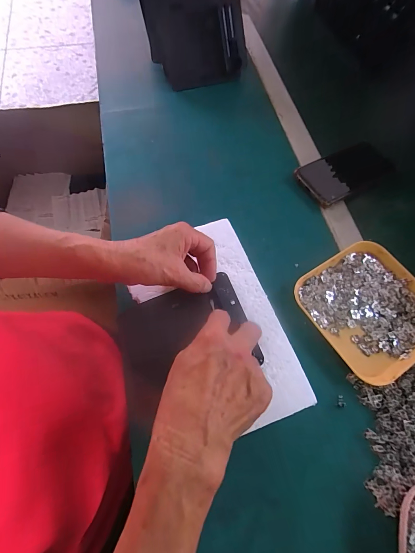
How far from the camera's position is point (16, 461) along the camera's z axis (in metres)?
0.21

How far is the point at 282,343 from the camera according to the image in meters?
0.32

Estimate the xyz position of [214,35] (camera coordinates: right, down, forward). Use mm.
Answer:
(13, -430, 512)

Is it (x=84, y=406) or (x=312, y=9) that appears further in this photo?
(x=312, y=9)

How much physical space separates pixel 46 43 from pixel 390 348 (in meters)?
2.40

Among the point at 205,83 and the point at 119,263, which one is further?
the point at 205,83

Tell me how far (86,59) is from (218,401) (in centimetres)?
216.8

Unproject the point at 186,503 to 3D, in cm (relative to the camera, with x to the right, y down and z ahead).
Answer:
(-1.3, 14.6, 18.5)

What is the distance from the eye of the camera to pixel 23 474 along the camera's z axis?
21.2 cm

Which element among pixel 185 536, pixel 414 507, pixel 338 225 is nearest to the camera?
pixel 185 536

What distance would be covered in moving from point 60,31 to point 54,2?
1.178ft

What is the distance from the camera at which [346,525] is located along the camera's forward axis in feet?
0.89

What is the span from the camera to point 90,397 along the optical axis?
0.33 meters

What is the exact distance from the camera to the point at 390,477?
0.914ft

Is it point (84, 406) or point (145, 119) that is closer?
point (84, 406)

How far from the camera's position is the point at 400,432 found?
29.3 cm

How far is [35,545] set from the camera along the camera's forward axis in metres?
0.20

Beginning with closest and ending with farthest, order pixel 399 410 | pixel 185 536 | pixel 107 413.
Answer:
pixel 185 536 < pixel 399 410 < pixel 107 413

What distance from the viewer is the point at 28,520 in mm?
199

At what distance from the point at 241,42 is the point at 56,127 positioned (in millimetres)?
531

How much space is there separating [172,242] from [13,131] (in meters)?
0.77

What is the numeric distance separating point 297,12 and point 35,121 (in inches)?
29.21

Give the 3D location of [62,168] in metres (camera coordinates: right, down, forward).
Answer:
(-0.476, -0.356, 0.946)
